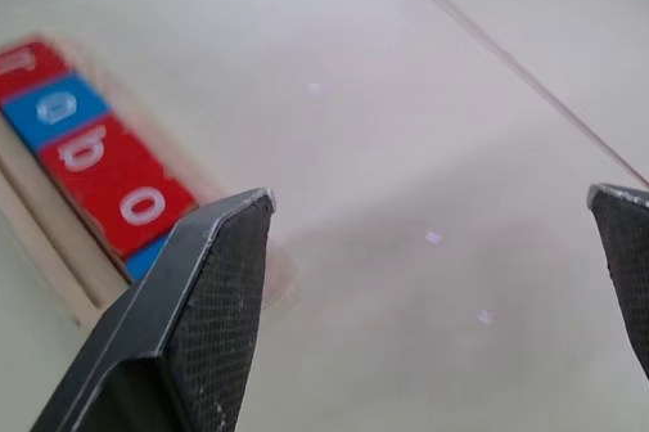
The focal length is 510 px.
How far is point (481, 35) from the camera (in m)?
0.267
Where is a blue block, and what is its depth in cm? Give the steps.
Position in the image: (63, 106)
Edges: (16, 129), (90, 88)
Span in the image = sqrt((90 - 16)**2 + (129 - 88)**2) = 85 px
Real span ~ 3.1 cm
Depth = focal length * real span / span in the image = 510 * 3.1 / 85 = 18.6 cm
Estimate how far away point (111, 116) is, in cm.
19.8
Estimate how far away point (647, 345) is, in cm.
8.1
